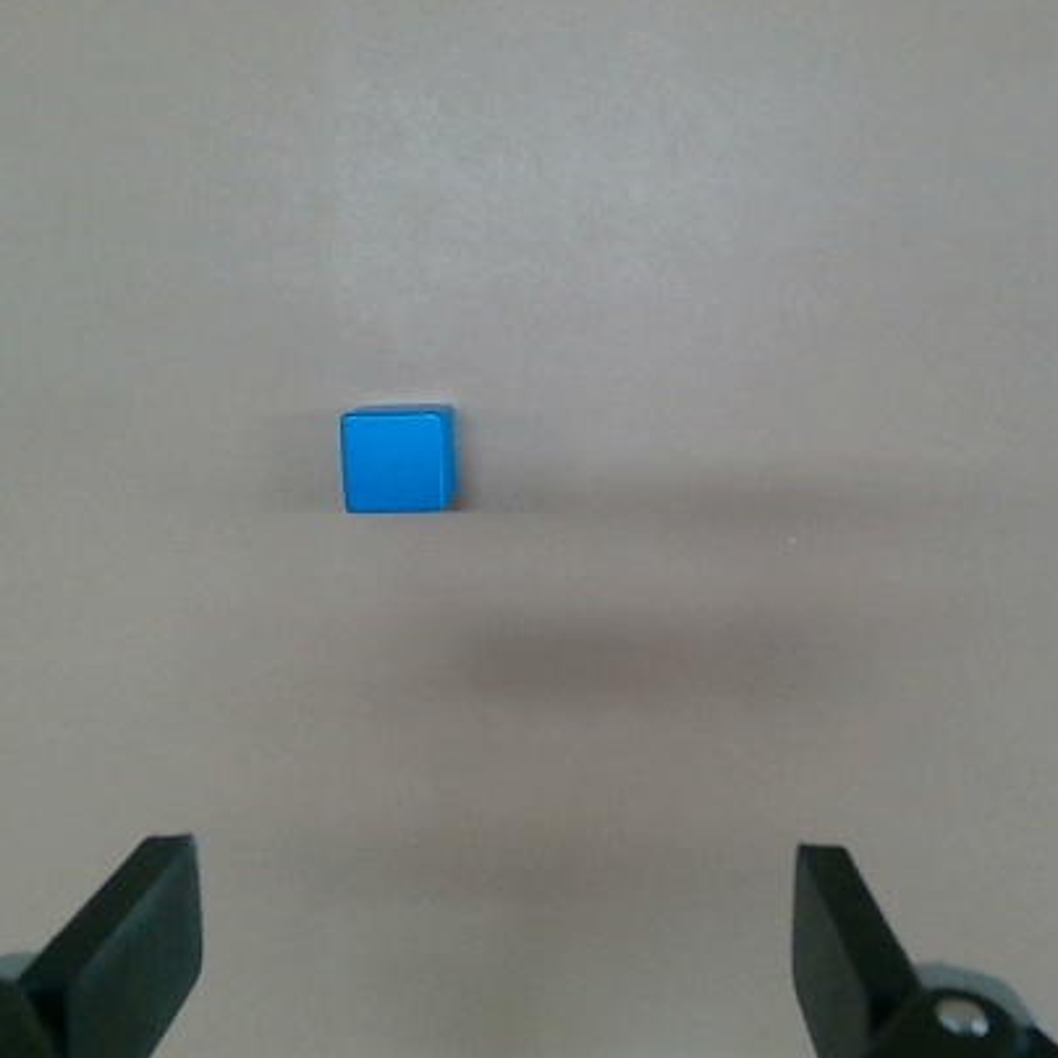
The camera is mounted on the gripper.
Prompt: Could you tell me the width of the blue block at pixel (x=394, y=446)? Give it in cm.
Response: 5

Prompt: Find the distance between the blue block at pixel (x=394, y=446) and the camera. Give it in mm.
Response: 495

